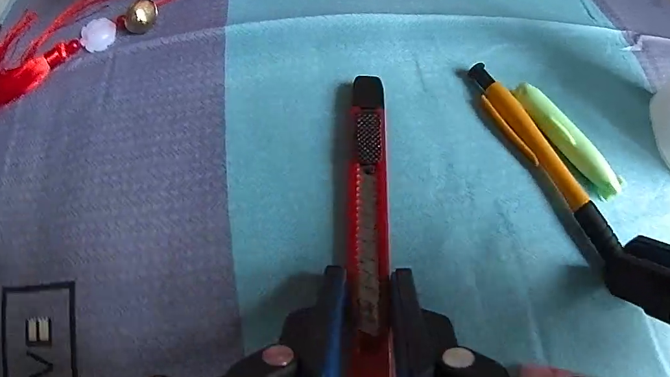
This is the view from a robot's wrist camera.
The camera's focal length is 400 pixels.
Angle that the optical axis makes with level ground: 64°
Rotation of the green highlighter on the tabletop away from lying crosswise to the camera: 51°
